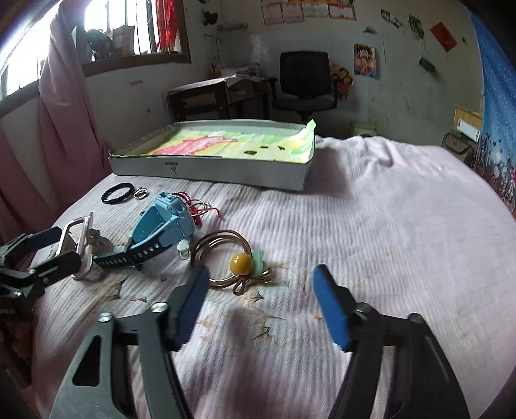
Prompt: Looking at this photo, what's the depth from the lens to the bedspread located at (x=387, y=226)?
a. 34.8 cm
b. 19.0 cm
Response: b

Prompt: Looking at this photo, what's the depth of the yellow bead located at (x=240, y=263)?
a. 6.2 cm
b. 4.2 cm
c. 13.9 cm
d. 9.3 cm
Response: c

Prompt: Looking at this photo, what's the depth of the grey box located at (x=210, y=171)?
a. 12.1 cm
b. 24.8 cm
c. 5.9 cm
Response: b

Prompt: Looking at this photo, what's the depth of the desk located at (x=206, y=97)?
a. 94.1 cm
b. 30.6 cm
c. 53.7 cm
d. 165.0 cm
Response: a

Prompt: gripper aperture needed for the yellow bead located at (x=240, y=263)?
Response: 1.7 cm.

